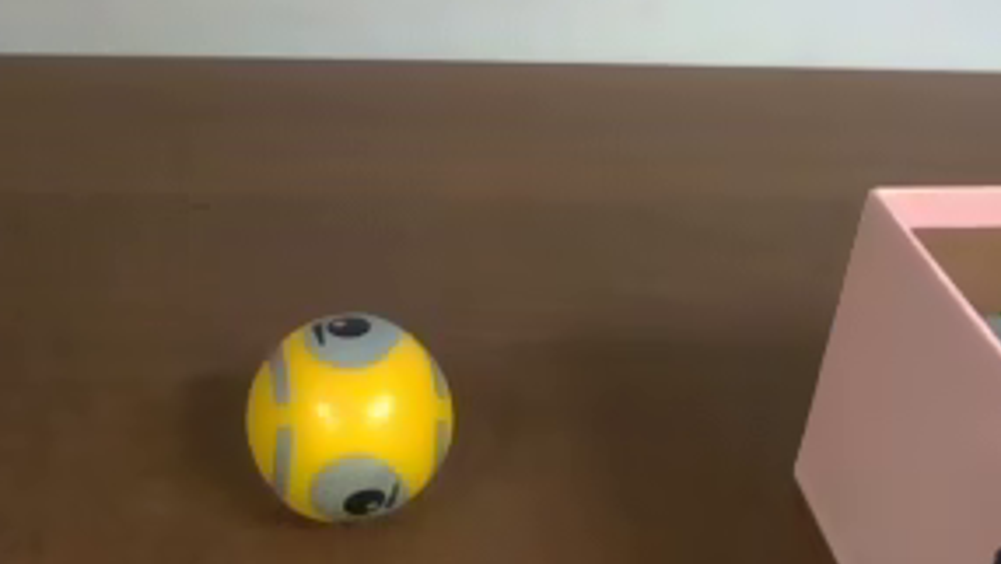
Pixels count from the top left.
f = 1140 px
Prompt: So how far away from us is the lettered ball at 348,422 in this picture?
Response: 12.0in.

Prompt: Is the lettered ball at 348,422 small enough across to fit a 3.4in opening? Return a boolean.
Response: True

